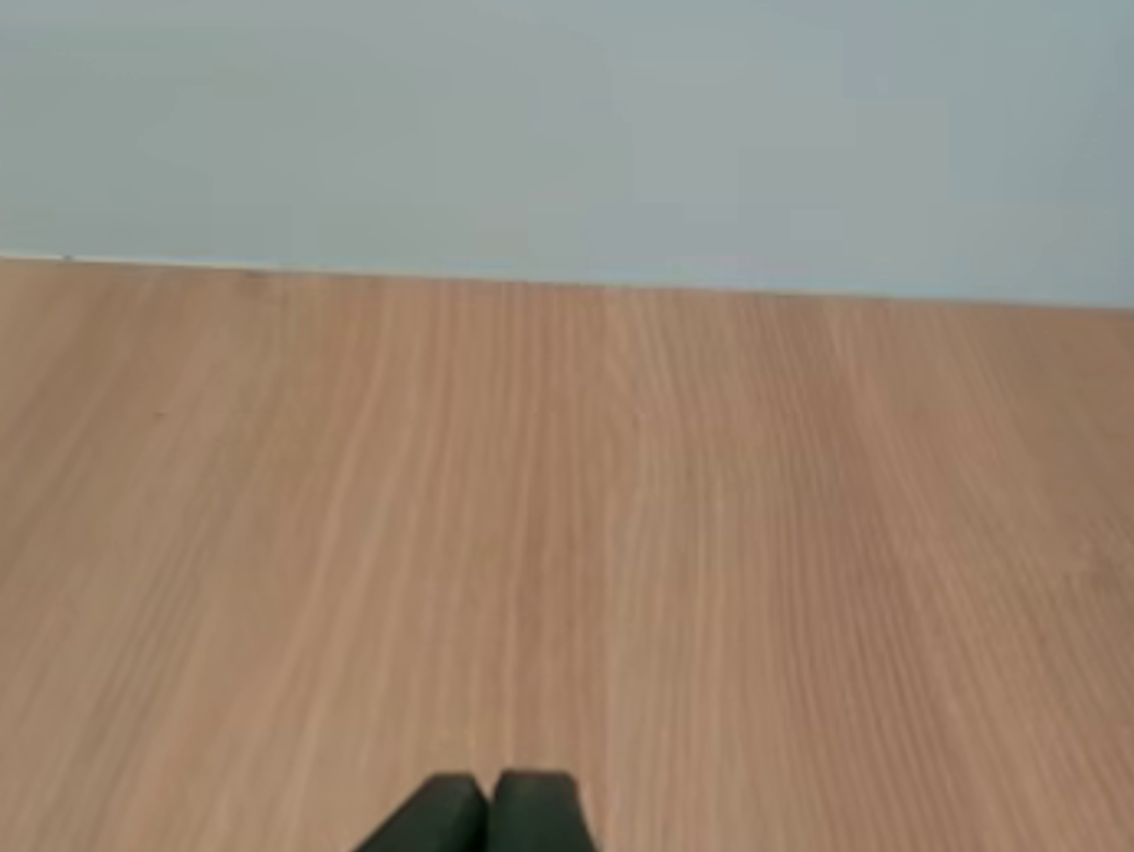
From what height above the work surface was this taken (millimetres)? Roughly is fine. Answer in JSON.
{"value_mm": 225}

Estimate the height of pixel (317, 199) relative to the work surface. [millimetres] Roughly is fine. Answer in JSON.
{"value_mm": 29}

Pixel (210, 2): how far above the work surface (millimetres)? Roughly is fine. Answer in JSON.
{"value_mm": 98}

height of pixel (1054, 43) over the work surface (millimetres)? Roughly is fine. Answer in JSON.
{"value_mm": 102}

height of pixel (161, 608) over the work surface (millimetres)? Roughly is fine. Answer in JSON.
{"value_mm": 0}

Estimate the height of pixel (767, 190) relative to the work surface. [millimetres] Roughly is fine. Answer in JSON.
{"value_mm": 41}

